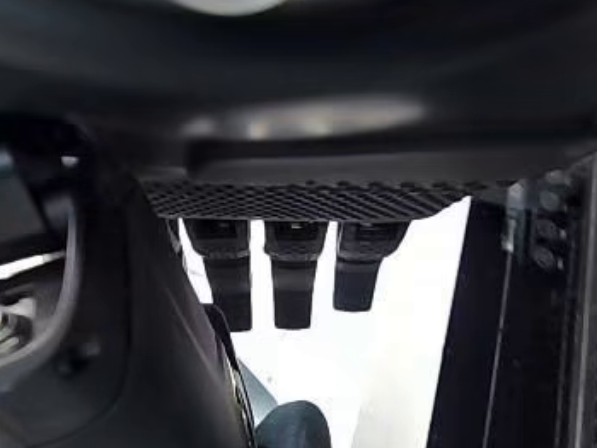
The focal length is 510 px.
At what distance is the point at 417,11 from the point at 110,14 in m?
0.028

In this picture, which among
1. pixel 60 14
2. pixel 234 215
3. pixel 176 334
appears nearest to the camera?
pixel 60 14

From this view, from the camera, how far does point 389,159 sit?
0.211ft

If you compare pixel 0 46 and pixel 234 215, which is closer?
pixel 0 46

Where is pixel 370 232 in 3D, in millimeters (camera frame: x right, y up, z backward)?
(20, -3, -143)

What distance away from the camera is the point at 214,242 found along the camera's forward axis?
142 mm

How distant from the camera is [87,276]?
0.055 metres

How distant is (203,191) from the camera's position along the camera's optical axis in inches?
3.42

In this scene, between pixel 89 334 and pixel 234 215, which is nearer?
pixel 89 334

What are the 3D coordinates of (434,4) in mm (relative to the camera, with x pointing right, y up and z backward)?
(12, 20, -50)

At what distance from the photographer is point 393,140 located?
0.061m

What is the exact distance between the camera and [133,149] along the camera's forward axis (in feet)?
0.201

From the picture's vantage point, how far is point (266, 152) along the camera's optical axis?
0.063m

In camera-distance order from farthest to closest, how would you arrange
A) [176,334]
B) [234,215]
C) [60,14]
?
[234,215]
[176,334]
[60,14]

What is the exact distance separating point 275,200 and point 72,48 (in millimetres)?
51

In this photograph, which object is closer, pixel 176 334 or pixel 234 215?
pixel 176 334

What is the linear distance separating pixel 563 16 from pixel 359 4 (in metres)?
0.019

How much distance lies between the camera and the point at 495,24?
5.2 cm

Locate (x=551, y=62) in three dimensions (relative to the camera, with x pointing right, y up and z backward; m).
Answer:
(0.025, 0.016, -0.055)

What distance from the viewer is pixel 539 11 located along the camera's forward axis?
5.1cm

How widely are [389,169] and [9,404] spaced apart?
2.02 inches
